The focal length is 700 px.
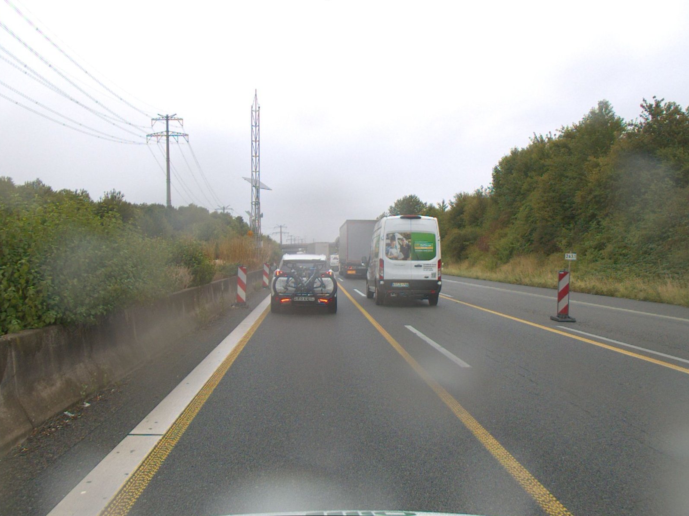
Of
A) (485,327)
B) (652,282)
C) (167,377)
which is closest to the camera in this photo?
(167,377)

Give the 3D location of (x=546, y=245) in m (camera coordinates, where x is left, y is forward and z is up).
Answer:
(-15.95, 55.51, 0.93)

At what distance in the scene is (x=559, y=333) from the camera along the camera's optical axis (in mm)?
14528

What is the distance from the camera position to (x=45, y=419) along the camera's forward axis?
5.99 metres

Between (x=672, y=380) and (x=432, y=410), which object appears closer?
(x=432, y=410)

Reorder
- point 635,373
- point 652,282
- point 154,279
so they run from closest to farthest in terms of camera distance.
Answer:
1. point 635,373
2. point 154,279
3. point 652,282

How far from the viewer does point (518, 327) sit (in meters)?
15.8

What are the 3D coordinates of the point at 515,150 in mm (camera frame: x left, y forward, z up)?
(-18243, 74656, 10913)

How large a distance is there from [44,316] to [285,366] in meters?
3.62

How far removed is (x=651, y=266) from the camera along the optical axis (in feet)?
105

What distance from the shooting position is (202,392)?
782cm

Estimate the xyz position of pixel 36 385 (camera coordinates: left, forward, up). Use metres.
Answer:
(2.76, 6.17, -1.10)

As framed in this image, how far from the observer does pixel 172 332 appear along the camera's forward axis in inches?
467

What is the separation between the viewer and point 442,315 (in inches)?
727

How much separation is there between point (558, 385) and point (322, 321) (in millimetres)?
8521

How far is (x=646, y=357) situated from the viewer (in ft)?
36.1

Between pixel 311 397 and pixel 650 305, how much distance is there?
1879cm

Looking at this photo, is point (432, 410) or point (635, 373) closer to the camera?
point (432, 410)

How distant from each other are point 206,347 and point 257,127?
1533 inches

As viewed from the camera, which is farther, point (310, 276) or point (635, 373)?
point (310, 276)

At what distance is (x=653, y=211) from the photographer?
1511 inches

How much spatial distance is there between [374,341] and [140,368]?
4.84 m

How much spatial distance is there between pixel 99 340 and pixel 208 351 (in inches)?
126
